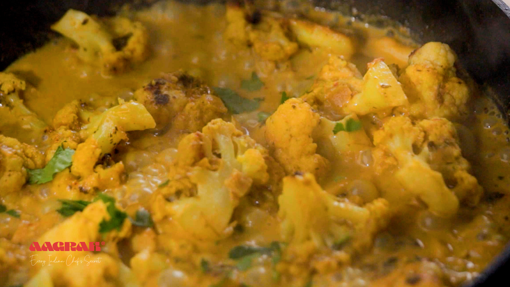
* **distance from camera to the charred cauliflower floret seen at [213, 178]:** 26.3 cm
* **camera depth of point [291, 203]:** 24.9 cm
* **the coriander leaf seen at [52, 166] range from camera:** 28.1 cm
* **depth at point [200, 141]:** 27.0 cm
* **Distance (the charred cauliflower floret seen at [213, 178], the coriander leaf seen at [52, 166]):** 6.7 cm
